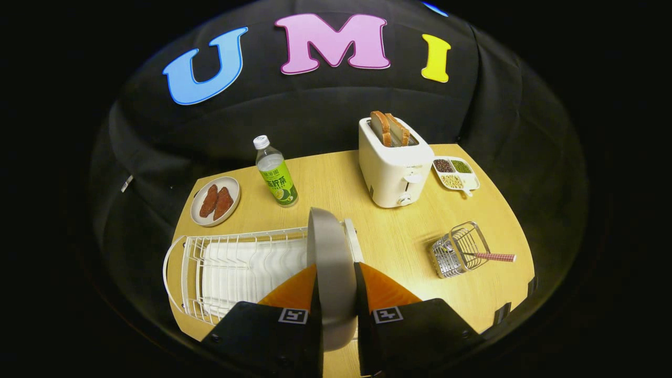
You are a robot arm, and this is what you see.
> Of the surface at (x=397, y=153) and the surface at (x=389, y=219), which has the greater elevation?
The surface at (x=397, y=153).
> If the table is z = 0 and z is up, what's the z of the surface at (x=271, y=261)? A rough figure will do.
Approximately 2 cm.
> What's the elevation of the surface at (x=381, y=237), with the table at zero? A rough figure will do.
Approximately 0 cm.
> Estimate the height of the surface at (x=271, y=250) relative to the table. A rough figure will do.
Approximately 2 cm.
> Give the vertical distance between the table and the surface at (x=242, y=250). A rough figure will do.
Approximately 2 cm.
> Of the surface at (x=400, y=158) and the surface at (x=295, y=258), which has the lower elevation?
The surface at (x=295, y=258).
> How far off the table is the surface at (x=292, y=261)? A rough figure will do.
Approximately 2 cm.
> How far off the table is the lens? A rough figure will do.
Approximately 36 cm.
